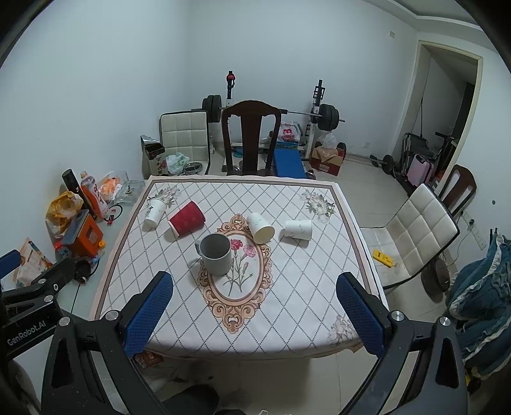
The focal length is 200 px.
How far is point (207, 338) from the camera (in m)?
0.419
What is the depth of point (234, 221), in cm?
70.1
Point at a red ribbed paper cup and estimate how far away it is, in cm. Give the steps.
Location: (187, 219)
Edge pixels: (171, 230), (201, 211)
Size in the image = sqrt((201 - 171)^2 + (230 - 211)^2) = 36 px
Real size: about 11.6 cm
Depth = focal length * real size / size in the image = 200 * 11.6 / 36 = 64.4 cm
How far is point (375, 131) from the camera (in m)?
2.345
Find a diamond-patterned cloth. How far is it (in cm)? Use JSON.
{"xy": [287, 287], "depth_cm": 53.6}
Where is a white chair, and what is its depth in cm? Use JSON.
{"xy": [418, 230], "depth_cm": 83.8}
